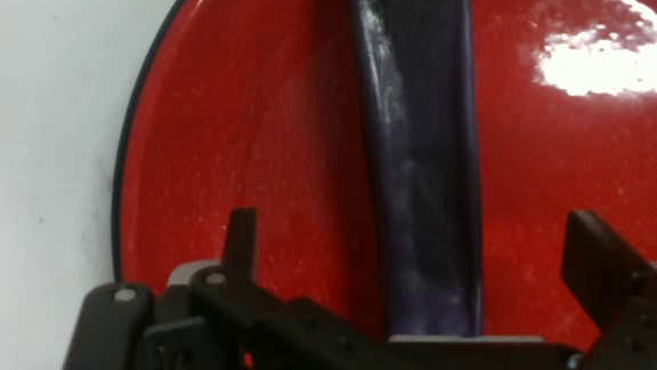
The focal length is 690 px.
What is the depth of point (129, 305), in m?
0.119
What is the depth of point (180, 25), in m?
0.222
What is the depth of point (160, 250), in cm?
22.2
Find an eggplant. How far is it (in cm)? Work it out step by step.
Position in the image: (415, 115)
Edges: (365, 122), (474, 109)
Apparent span = √((474 − 365)² + (122 − 109)²) = 110 px
Actual span ≈ 3.2 cm
Depth = focal length × actual span ÷ apparent span = 690 × 3.2 ÷ 110 = 20.1 cm
